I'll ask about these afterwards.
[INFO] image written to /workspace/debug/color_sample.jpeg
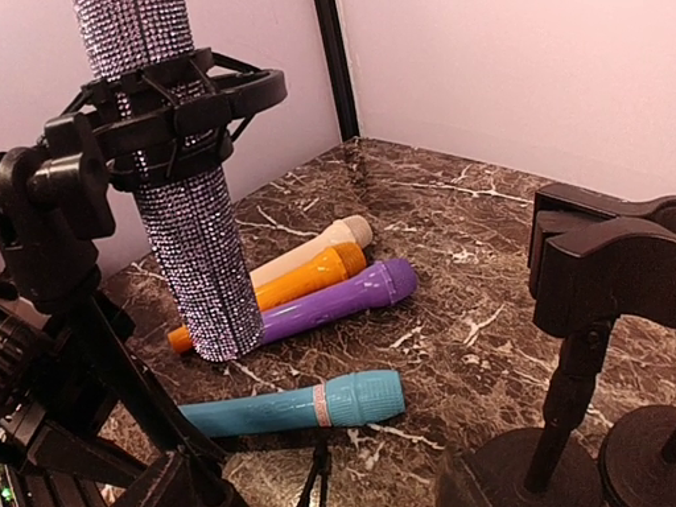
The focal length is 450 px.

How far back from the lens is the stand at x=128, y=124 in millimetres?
117 mm
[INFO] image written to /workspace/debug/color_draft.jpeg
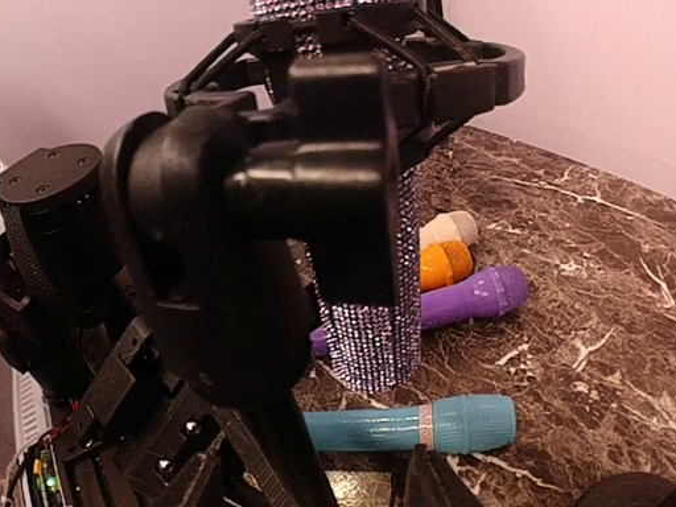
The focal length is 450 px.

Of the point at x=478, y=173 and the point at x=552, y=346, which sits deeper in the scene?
the point at x=478, y=173
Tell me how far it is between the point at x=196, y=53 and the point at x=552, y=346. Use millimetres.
563 mm
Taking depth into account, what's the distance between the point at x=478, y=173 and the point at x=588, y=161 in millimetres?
199 mm
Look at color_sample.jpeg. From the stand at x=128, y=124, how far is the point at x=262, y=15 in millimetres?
727 mm
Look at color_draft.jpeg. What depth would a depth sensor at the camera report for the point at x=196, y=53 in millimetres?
561 mm
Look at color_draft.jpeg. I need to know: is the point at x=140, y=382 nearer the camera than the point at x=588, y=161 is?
yes
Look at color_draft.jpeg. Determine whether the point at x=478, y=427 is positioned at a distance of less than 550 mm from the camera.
yes
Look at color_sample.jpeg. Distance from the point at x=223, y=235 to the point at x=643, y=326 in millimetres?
417 mm
